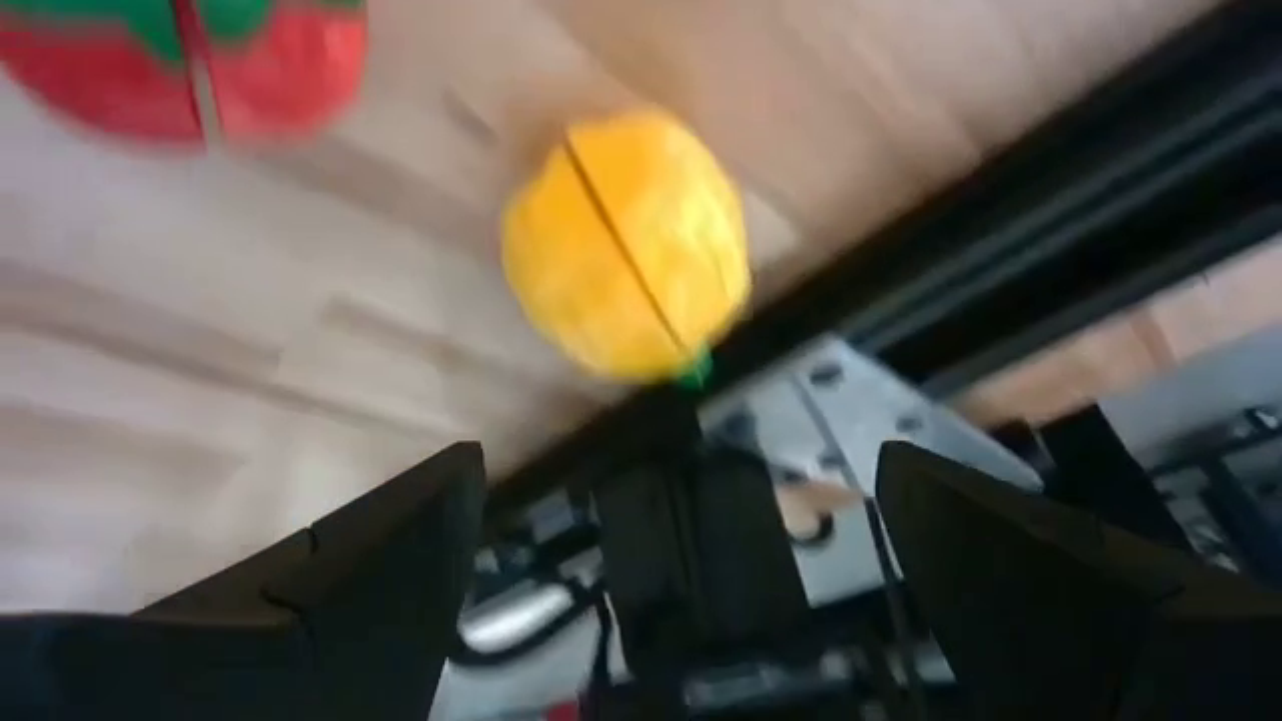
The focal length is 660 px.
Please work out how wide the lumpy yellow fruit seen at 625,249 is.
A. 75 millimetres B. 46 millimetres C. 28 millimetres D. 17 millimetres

B.

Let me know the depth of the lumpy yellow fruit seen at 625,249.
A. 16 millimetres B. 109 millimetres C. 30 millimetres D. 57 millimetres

B.

